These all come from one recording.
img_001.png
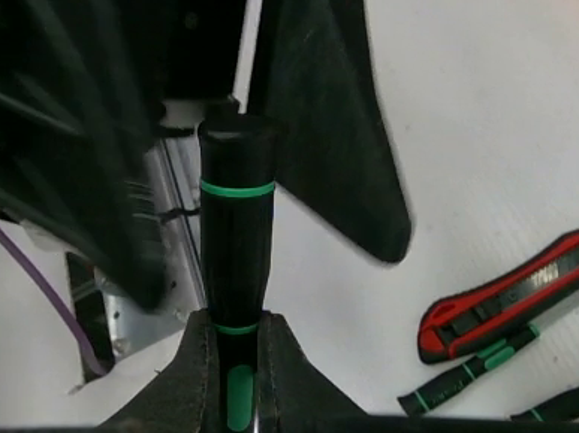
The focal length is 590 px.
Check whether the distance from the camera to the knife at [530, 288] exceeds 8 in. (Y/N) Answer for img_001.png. Y.
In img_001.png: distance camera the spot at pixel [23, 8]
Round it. Roughly 5 in.
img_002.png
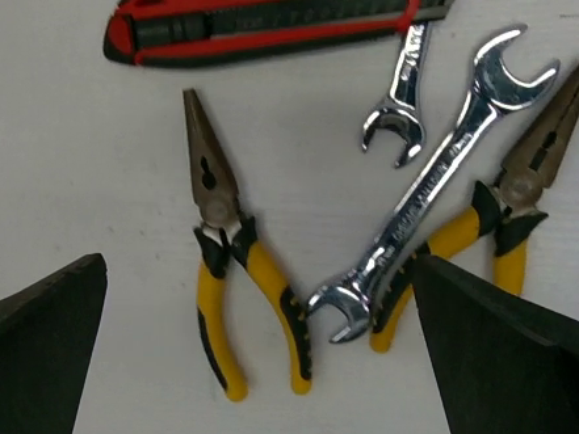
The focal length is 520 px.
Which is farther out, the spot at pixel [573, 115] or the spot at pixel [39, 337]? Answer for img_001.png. The spot at pixel [39, 337].
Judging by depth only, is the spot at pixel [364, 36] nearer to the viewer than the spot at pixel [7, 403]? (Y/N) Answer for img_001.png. Y.
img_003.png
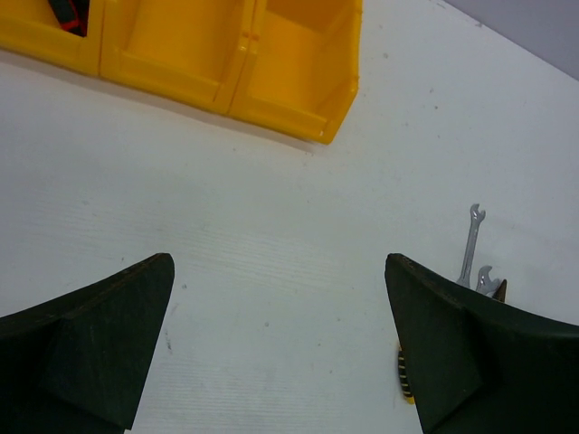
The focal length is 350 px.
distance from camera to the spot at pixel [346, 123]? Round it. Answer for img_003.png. Roughly 18 in.
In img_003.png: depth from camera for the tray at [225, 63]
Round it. Roughly 14 in.
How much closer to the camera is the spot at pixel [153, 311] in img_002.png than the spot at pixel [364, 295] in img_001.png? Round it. 6 in.
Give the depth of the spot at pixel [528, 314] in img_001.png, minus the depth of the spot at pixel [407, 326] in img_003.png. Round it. 10 in.
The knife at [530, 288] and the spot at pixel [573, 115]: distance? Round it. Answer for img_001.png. Roughly 5 in.
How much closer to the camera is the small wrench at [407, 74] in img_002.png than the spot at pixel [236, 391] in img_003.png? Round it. 4 in.
